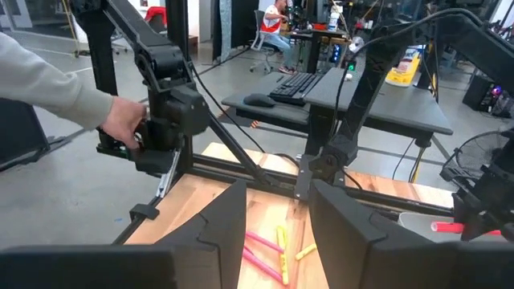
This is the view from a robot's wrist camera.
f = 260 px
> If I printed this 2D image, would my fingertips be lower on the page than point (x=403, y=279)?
No.
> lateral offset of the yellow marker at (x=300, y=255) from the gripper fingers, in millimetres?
The TCP must translate sideways to align with the yellow marker at (x=300, y=255), by 79 millimetres right.
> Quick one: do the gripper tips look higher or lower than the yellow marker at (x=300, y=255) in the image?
The gripper tips are higher in the image.
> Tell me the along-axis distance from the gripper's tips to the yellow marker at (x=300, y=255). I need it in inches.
The approach-axis offset between the TCP and the yellow marker at (x=300, y=255) is 11.9 inches.
